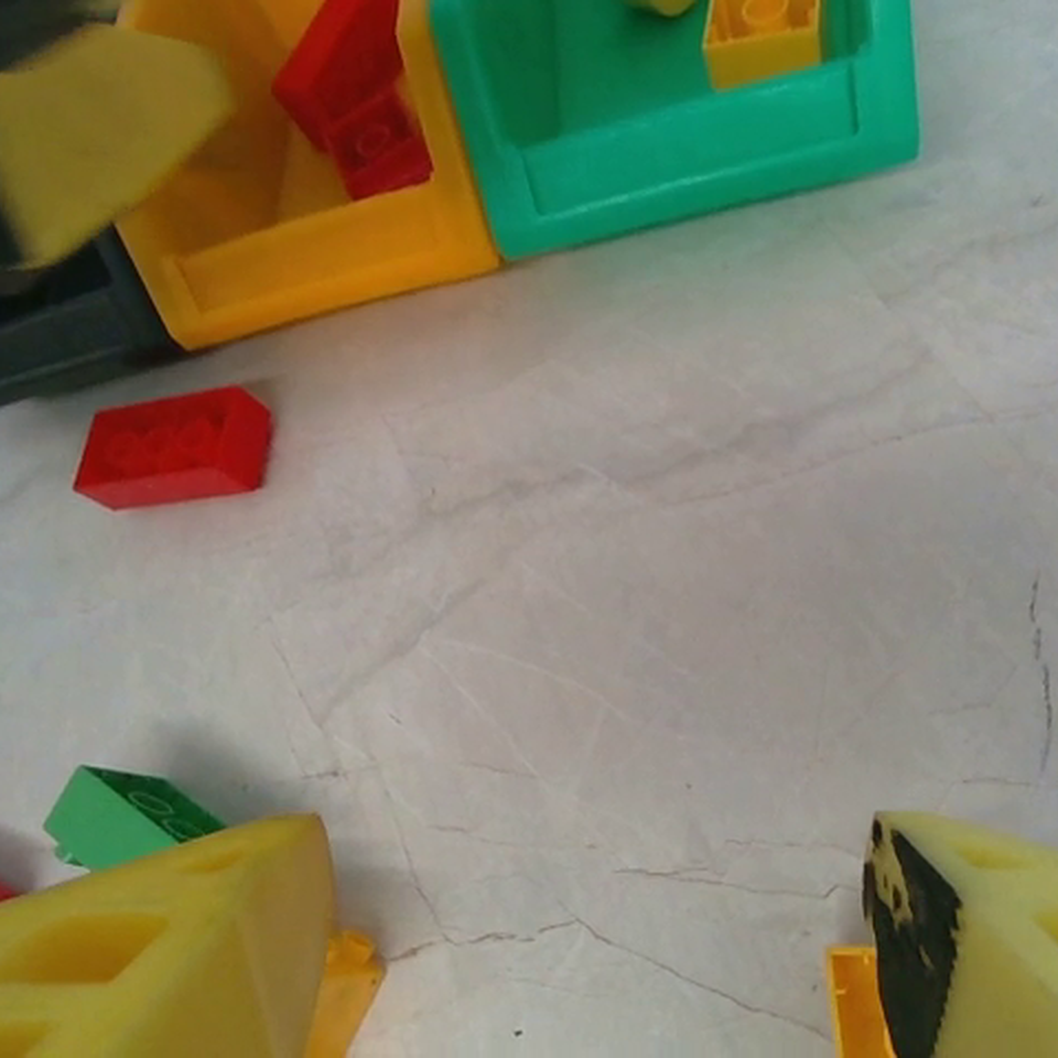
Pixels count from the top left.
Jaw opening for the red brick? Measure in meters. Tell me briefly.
Best guess: 0.036 meters.

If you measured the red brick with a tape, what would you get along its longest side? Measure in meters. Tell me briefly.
Roughly 0.069 meters.

